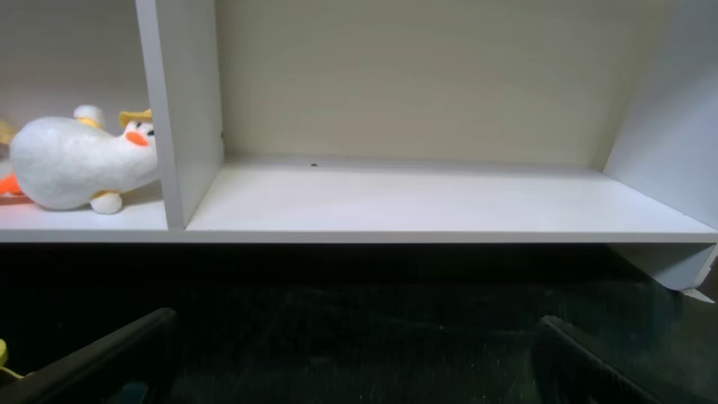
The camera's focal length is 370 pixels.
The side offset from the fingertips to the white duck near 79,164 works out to 8.9 inches left.
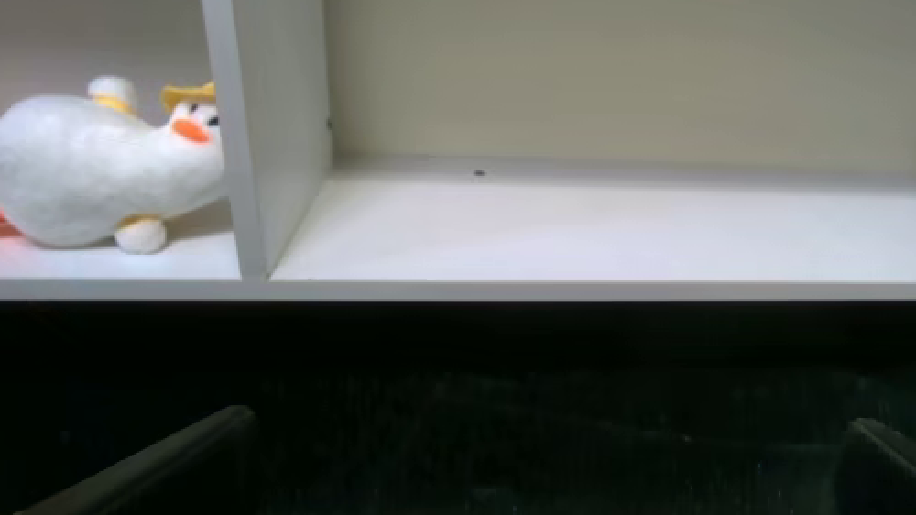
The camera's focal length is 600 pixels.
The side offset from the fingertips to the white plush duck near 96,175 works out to 8.9 inches left.
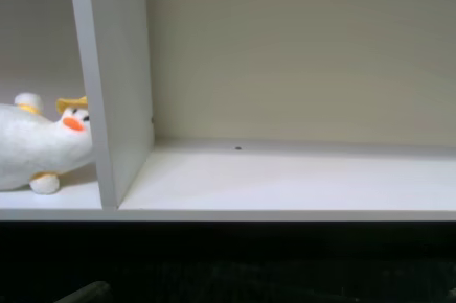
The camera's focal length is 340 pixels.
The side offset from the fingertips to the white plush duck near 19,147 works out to 8.9 inches left.
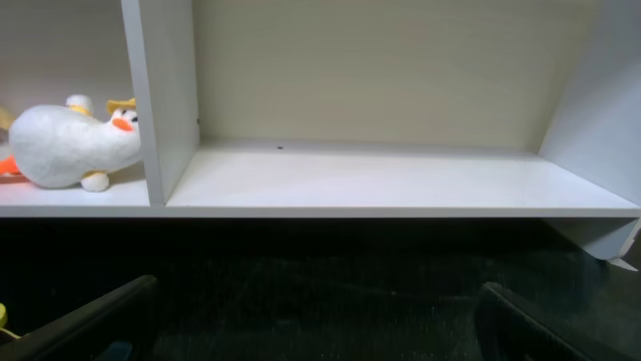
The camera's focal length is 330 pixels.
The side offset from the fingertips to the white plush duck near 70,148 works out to 8.9 inches left.
